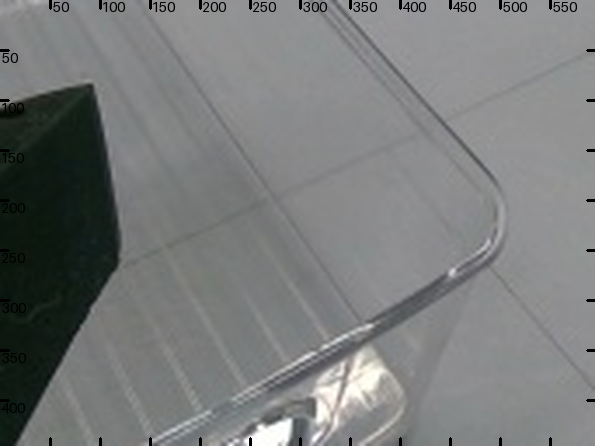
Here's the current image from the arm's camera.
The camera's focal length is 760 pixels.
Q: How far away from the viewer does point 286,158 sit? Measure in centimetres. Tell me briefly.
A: 20.0 cm, roughly.
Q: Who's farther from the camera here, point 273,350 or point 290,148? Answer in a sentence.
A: Point 290,148 is deeper.
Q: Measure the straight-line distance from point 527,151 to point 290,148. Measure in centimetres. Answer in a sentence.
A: The distance is about 6.6 cm.
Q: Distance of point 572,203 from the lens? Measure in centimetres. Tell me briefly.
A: Depth: 19.4 cm.
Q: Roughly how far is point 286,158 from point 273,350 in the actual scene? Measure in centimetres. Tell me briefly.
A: About 5.4 cm apart.
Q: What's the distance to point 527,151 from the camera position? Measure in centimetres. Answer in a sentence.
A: It's about 20.4 cm away.
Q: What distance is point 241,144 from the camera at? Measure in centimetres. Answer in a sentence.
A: The depth is 20.2 cm.
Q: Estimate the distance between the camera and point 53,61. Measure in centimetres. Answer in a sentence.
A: That's 21.8 cm.
